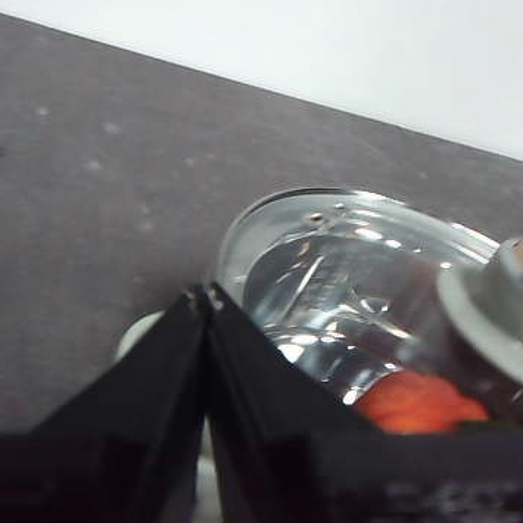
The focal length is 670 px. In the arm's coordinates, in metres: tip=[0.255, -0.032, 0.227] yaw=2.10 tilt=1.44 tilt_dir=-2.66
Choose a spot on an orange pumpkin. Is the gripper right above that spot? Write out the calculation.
Orange pumpkin: at (417, 404)
Going straight down, the gripper lands: below the image
Offset right in the image ≈ 0.138 m
Offset up in the image ≈ 0.106 m
Image right, in the arm's axes = (cos(yaw), sin(yaw)) = (cos(2.10), sin(2.10)) = (-0.505, 0.863)
Image up, in the arm's axes = (-sin(yaw), cos(yaw)) = (-0.863, -0.505)
Move = offset right * image right + offset up * image up = 0.138 * (-0.505, 0.863) + 0.106 * (-0.863, -0.505) = (-0.161, 0.066) m
Goal = tip + move = (0.255, -0.032) + (-0.161, 0.066) = (0.094, 0.034) m
Length of the move = sqrt((-0.161)^2 + 0.066^2) = 0.174 m
Lined up (within 0.02 m)? 0.174 >= 0.02, so no
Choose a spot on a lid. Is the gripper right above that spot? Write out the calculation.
Lid: at (341, 274)
Going straight down, the gripper lands: below the image
Offset right in the image ≈ 0.119 m
Offset up in the image ≈ 0.190 m
Image right, in the arm's axes = (cos(yaw), sin(yaw)) = (cos(2.10), sin(2.10)) = (-0.505, 0.863)
Image up, in the arm's axes = (-sin(yaw), cos(yaw)) = (-0.863, -0.505)
Move = offset right * image right + offset up * image up = 0.119 * (-0.505, 0.863) + 0.190 * (-0.863, -0.505) = (-0.224, 0.007) m
Goal = tip + move = (0.255, -0.032) + (-0.224, 0.007) = (0.031, -0.025) m
Length of the move = sqrt((-0.224)^2 + 0.007^2) = 0.224 m
Lined up (within 0.02 m)? 0.224 >= 0.02, so no
